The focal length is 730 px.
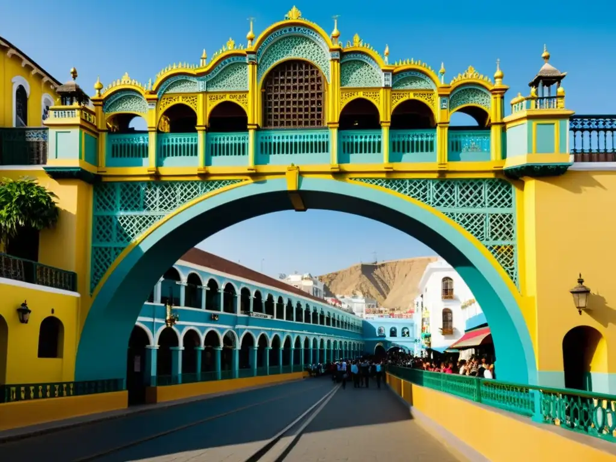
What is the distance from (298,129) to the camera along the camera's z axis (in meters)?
16.7

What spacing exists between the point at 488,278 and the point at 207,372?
712 inches

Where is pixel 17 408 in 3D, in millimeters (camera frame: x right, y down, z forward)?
(-5525, 3365, 13805)

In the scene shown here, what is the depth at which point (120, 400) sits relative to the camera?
18094 mm

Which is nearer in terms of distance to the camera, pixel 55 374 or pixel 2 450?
pixel 2 450

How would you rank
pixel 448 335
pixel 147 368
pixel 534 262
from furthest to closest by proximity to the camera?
pixel 448 335, pixel 147 368, pixel 534 262

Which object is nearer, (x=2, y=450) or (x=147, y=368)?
(x=2, y=450)

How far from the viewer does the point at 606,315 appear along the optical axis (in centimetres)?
1467

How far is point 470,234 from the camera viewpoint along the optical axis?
15609mm

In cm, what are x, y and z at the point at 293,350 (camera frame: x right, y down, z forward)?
(-105, 887, 5400)

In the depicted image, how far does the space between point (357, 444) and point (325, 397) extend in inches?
639

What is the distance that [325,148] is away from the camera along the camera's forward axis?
54.3 ft

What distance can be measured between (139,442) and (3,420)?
3.09 metres

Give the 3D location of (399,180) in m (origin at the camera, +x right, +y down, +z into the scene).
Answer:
(2.04, -1.13, 16.16)

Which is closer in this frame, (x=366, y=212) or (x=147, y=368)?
(x=366, y=212)

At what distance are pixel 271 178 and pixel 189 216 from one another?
2049mm

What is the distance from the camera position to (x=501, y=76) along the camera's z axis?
16297mm

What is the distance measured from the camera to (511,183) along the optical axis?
15906mm

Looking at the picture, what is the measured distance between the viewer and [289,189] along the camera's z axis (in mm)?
16281

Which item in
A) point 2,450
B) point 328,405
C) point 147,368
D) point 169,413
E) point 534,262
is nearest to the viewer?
point 2,450

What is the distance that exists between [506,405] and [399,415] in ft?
28.8

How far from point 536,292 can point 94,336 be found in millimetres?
9920

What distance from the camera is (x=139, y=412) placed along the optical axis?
1870 centimetres
